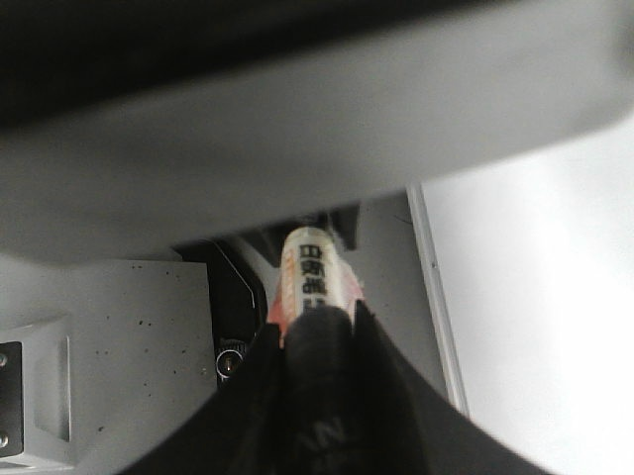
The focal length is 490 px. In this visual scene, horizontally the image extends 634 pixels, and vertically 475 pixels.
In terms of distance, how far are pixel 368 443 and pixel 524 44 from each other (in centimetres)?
6.6

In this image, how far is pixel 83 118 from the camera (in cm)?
8.6

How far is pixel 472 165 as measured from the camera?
112 millimetres

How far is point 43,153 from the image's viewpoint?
0.092 meters

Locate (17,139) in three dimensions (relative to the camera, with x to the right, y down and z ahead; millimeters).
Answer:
(-53, -16, 88)

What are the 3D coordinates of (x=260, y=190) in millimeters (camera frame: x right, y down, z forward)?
(-13, -8, 115)

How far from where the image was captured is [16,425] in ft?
1.049

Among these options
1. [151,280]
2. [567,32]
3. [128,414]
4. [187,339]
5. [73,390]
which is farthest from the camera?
[187,339]

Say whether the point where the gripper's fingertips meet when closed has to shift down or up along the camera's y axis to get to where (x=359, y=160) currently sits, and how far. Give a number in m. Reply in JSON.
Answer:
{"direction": "up", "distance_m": 0.046}

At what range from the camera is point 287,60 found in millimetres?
80

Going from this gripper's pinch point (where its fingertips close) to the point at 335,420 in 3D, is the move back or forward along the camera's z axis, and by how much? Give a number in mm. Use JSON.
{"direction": "back", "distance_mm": 38}

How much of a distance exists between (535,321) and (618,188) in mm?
105

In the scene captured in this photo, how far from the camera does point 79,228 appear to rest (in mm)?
119

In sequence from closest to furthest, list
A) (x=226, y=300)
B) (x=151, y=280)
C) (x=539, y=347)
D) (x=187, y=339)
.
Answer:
(x=539, y=347) → (x=151, y=280) → (x=187, y=339) → (x=226, y=300)

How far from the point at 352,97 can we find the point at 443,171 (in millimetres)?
36

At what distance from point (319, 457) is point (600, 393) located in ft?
1.004

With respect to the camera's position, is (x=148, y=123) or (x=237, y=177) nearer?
(x=148, y=123)

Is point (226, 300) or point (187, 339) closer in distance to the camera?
point (187, 339)

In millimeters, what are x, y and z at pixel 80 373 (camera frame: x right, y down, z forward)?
(-256, 162, 540)

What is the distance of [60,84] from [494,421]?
1.257ft

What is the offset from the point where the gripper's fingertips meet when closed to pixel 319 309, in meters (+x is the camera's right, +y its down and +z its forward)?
(-0.002, -0.012, 0.000)

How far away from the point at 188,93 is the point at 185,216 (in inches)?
1.77

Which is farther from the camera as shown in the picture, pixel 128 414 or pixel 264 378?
pixel 128 414

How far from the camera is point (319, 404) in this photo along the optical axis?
80 millimetres

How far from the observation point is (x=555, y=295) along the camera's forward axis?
0.336 metres

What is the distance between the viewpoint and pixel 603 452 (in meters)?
0.306

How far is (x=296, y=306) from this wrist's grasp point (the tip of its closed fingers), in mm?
15
